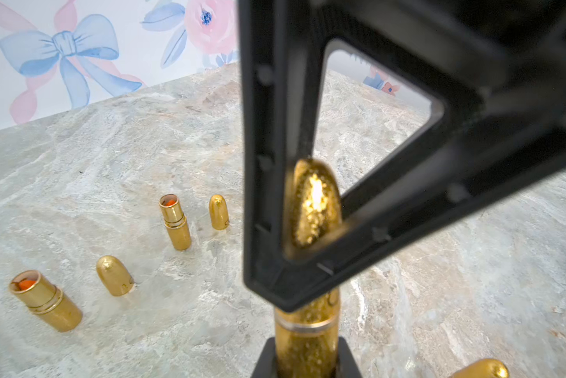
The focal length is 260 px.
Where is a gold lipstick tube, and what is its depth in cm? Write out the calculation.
Pixel: (45, 300)
Endpoints: (15, 276), (77, 324)
Size in pixels = sqrt((77 - 15)^2 + (324 - 276)^2) = 78 px
Physical size: about 5.7 cm
Distance from the camera = focal length * physical size / size in pixels = 260 * 5.7 / 78 = 19.0 cm
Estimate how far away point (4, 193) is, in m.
0.291
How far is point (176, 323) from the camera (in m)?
0.224
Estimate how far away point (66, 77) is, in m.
0.407
